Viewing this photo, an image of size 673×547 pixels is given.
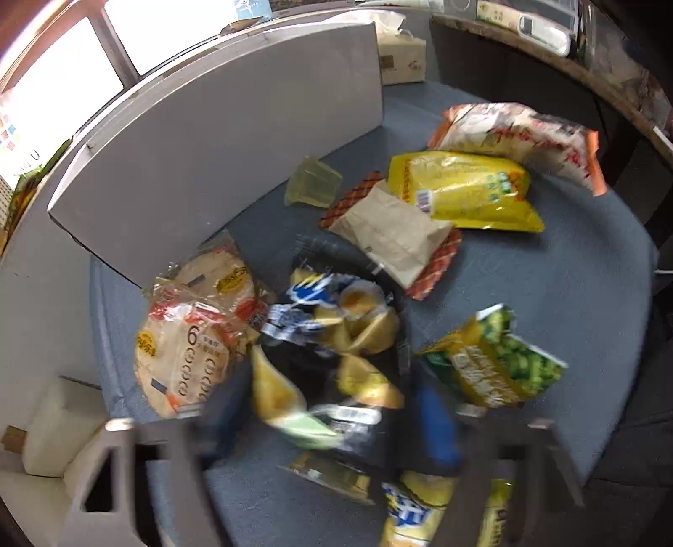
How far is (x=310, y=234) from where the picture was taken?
0.595ft

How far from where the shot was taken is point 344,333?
95mm

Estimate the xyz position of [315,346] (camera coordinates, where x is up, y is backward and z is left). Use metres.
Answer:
(-0.020, -0.092, 0.006)

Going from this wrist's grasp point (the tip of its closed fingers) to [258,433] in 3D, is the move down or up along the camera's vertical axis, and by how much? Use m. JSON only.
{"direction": "down", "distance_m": 0.047}

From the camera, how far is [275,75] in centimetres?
13.2

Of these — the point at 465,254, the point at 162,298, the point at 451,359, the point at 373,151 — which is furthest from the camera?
the point at 373,151

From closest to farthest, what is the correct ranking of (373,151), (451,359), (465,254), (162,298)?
(451,359) → (162,298) → (465,254) → (373,151)

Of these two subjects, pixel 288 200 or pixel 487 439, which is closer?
pixel 487 439

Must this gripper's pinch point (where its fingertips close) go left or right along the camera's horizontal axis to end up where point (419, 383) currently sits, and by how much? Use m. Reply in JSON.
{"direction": "right", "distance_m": 0.033}

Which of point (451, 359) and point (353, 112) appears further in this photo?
point (353, 112)

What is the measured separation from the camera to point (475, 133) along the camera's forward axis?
16.0 centimetres

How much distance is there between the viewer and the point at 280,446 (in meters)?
0.12

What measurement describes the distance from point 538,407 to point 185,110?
0.928 feet

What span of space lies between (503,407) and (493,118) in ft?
0.70

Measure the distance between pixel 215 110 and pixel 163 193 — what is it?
67mm

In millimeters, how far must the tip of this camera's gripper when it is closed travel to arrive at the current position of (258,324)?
50

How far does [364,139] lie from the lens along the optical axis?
22.4 centimetres

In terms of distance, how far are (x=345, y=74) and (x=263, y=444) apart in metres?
0.28

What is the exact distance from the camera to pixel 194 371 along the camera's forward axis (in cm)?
11.8

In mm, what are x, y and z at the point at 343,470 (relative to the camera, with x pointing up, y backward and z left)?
(-73, -88, -4)

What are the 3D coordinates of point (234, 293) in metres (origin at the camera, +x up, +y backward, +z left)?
(-0.001, -0.150, 0.060)

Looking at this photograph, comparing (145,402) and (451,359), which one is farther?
(145,402)

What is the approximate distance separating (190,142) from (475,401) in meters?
0.23

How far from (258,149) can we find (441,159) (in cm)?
14.7

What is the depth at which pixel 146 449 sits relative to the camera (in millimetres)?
52

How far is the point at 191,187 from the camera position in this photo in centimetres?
15.6

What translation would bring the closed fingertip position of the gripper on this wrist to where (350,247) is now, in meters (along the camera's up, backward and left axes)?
(0.064, -0.042, -0.013)
